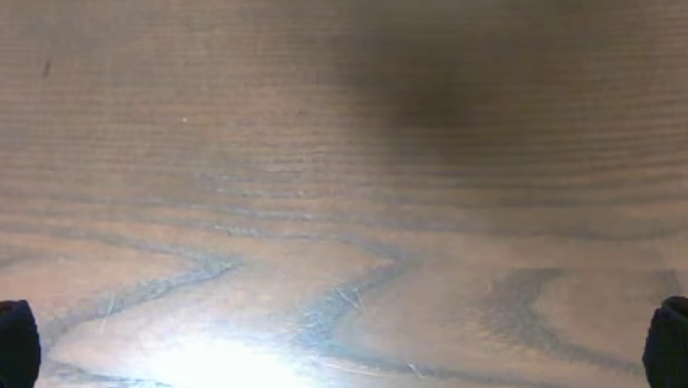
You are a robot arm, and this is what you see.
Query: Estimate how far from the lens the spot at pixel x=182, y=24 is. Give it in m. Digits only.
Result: 0.295
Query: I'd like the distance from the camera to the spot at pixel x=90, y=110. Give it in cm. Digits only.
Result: 29.2
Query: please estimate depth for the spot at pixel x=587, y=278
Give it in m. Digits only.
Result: 0.275
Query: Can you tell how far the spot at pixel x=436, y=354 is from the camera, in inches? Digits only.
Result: 10.8
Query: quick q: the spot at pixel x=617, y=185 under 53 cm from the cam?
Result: yes
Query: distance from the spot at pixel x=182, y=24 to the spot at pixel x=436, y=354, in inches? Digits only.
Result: 8.6
